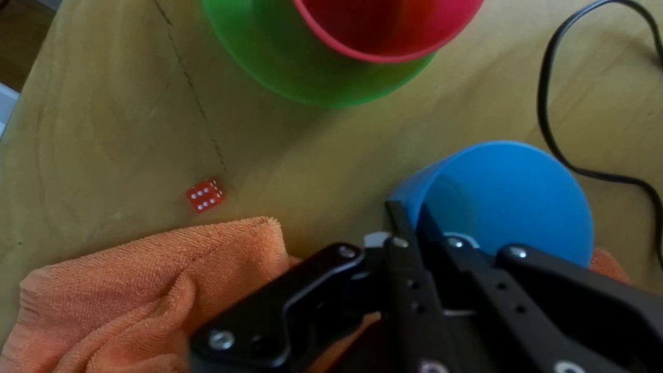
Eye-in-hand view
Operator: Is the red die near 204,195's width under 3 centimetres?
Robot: yes
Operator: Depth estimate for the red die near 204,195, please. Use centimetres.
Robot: approx. 22.0 centimetres
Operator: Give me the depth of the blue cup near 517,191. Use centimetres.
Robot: approx. 18.7 centimetres
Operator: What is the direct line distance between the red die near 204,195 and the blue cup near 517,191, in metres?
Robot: approx. 0.168 metres
